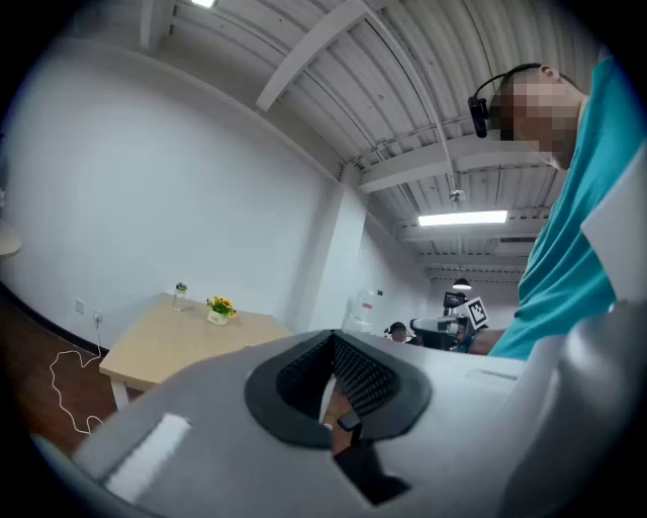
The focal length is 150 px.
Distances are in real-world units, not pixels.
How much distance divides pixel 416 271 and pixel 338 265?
155.74 inches

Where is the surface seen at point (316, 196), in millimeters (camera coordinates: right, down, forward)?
(-93, -756, 1835)

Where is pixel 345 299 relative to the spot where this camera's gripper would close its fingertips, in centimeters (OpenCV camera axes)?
(24.7, 47.1, 170.7)

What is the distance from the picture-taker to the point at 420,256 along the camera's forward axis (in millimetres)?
4491

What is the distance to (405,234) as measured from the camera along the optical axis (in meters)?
3.297

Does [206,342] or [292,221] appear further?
[292,221]

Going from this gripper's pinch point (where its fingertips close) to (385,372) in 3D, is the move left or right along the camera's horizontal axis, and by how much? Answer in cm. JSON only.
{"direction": "right", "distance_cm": 1.9}

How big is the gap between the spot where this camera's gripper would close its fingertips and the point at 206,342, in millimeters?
791

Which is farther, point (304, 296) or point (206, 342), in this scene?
point (304, 296)

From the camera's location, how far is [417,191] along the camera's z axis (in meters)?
2.164

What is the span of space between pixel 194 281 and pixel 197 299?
0.152 meters

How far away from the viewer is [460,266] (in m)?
3.580

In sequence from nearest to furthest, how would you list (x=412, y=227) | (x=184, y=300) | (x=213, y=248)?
(x=184, y=300) < (x=213, y=248) < (x=412, y=227)

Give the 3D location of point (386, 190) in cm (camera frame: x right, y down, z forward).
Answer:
(106.6, -113.8, 239.1)

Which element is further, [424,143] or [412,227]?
[412,227]

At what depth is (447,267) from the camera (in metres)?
4.376

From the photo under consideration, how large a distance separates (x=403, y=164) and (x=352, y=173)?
2.298ft

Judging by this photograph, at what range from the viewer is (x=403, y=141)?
4.786 feet

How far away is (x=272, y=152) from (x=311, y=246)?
1.145 m

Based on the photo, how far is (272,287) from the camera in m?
1.466

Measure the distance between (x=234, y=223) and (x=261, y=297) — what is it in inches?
29.10

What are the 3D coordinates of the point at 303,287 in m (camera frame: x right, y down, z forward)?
(-0.236, 0.352, 1.719)

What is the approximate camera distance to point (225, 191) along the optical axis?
3.758ft

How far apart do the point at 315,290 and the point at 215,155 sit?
1.631m

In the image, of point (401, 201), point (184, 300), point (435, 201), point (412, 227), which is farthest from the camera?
point (412, 227)

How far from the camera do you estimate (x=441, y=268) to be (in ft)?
14.771

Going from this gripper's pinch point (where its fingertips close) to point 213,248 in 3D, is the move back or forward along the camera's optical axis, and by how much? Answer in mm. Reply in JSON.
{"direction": "forward", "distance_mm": 999}
